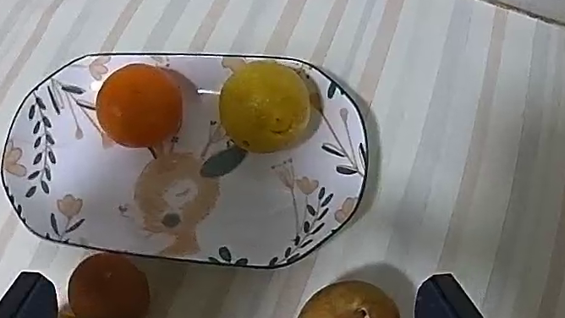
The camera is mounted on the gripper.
Operator: To move the lemon @ (263, 101) onto the spot where the floral plate @ (202, 200) is, which way and how far in camera left/right, up/down and forward/back?
A) right 0.041 m / up 0.068 m / forward 0.037 m B) left 0.041 m / up 0.068 m / forward 0.037 m C) right 0.041 m / down 0.068 m / forward 0.037 m D) left 0.041 m / down 0.068 m / forward 0.037 m
Robot: D
Operator: In the robot's view, is the lemon @ (263, 101) wider than 0.1 m?
A) No B) Yes
Robot: A
